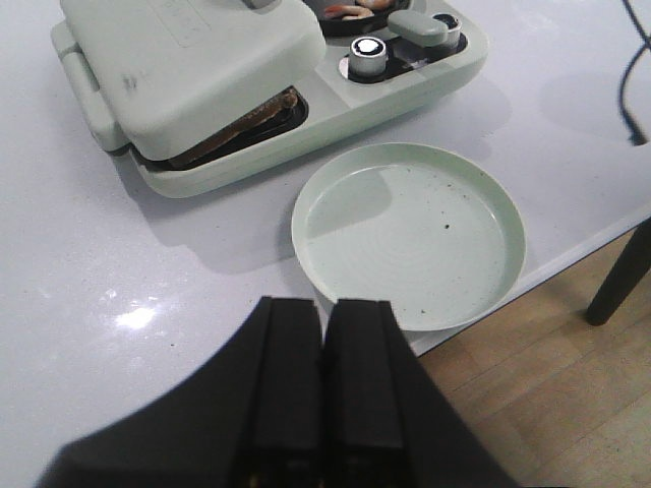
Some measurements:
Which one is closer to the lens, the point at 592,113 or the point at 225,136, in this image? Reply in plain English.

Of the point at 225,136 and the point at 592,113, the one nearer the lens is the point at 225,136.

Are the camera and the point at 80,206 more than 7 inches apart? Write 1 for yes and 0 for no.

1

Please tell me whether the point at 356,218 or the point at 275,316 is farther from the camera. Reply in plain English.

Comparing the point at 275,316 and the point at 356,218, the more distant object is the point at 356,218.

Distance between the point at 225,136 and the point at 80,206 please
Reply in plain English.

The actual distance between the point at 225,136 and the point at 80,206 is close to 6 inches.

